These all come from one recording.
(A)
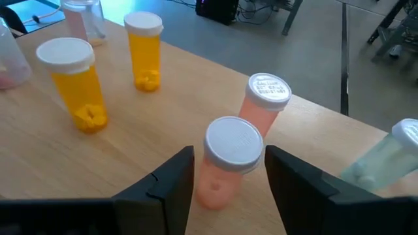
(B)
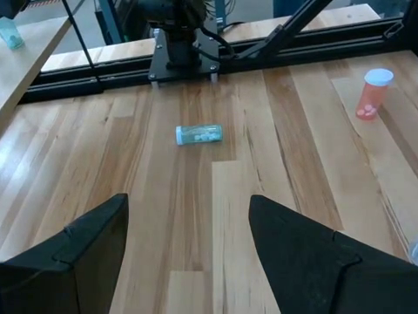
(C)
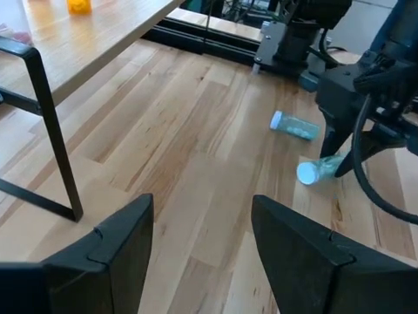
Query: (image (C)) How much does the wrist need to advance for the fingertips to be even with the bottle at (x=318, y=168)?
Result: 22.1 centimeters.
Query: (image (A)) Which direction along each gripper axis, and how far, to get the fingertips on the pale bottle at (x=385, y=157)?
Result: 9.4 centimeters right, 1.2 centimeters down, 1.6 centimeters forward.
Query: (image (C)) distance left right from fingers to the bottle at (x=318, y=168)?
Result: 15.4 centimeters right.
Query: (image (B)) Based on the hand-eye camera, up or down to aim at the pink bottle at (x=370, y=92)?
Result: Up.
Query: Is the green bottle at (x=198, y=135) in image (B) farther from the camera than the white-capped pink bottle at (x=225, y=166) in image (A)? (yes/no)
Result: Yes.
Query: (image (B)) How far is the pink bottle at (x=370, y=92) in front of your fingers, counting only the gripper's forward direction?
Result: 25.6 centimeters.
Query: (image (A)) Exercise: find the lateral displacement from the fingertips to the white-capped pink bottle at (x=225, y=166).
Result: 0.6 centimeters left.
